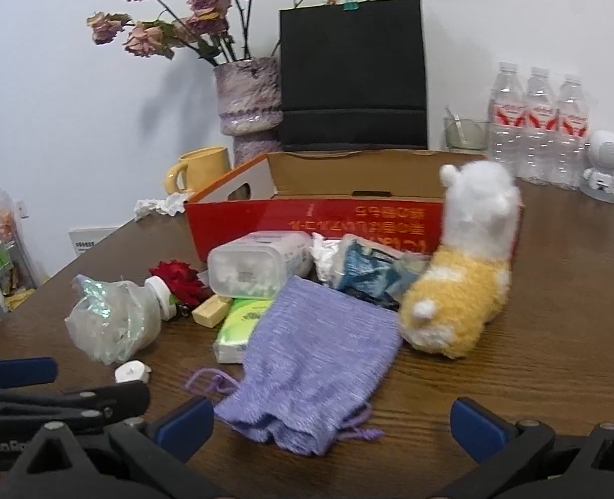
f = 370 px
### Guess how far pixel (x=167, y=118) is from the lens.
A: 48 cm
B: 88 cm
C: 162 cm
D: 26 cm
B: 88 cm

### If you measured straight from pixel (x=241, y=170) to pixel (x=300, y=263) with a ruler, what would you get?
A: 24 cm
B: 48 cm
C: 12 cm
A: 24 cm

### Report the depth value at pixel (x=300, y=263).
A: 5 cm
B: 9 cm
C: 16 cm
D: 30 cm
D: 30 cm

### Okay, pixel (x=587, y=359) versus pixel (x=612, y=246): which one's closer to the camera?
A: pixel (x=587, y=359)
B: pixel (x=612, y=246)
A: pixel (x=587, y=359)

